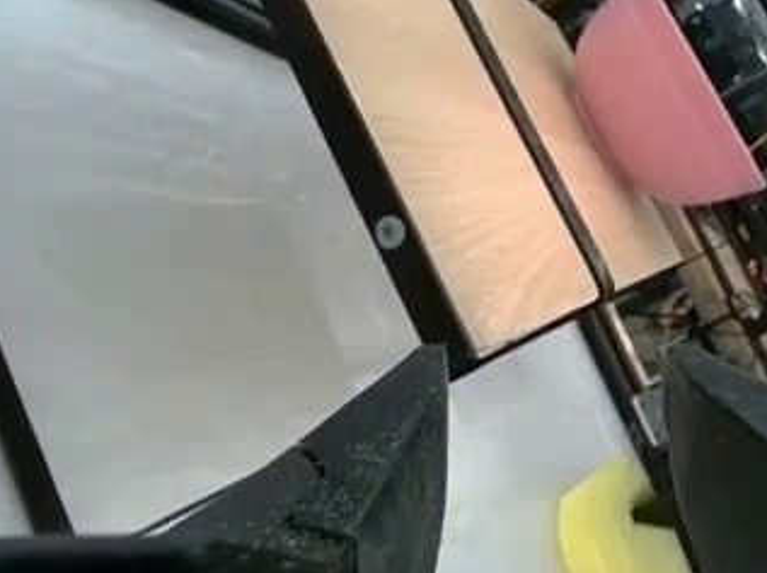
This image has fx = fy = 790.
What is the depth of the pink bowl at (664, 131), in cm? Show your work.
True size: about 12.2 cm
Opposite edges: (597, 13), (704, 202)
Apparent size = sqrt((704 - 597)^2 + (202 - 13)^2) = 217 px
Depth = focal length * true size / apparent size = 790 * 12.2 / 217 = 44.4 cm
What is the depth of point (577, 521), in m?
0.518
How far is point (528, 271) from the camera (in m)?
0.232
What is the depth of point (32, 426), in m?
0.232
